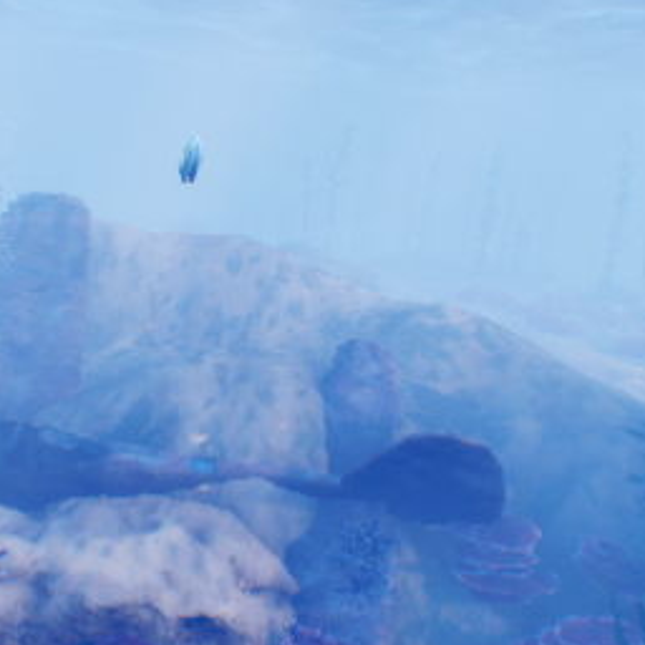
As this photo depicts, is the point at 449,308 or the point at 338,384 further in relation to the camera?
the point at 449,308

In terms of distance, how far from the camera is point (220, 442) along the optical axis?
10527 mm

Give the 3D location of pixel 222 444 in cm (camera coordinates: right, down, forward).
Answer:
(-137, 162, 1050)

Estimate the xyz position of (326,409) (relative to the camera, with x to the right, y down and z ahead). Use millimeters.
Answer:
(-21, 1232, 11364)

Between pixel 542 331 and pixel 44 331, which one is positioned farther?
pixel 542 331

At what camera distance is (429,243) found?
76.0 metres

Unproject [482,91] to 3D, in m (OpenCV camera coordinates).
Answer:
(12.08, -18.10, 66.12)

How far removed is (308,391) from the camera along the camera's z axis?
453 inches

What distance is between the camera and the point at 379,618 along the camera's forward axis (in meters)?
9.26

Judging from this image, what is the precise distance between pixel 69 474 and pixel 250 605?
10.4 ft

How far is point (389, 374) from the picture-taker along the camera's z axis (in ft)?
38.9

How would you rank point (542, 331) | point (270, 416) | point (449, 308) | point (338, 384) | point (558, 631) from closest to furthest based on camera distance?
1. point (558, 631)
2. point (270, 416)
3. point (338, 384)
4. point (449, 308)
5. point (542, 331)

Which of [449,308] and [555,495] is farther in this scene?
[449,308]

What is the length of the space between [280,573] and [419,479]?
2052 millimetres

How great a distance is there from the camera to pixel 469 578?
402 inches

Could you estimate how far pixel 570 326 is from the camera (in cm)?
3112

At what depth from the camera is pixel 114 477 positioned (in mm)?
10227

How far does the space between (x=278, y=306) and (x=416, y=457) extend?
6713mm

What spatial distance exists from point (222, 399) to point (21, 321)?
4768 millimetres

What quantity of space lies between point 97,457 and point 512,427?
6249mm

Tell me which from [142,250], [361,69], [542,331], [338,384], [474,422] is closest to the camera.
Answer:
[338,384]

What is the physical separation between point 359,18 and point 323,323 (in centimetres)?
2958

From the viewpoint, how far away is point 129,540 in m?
8.59
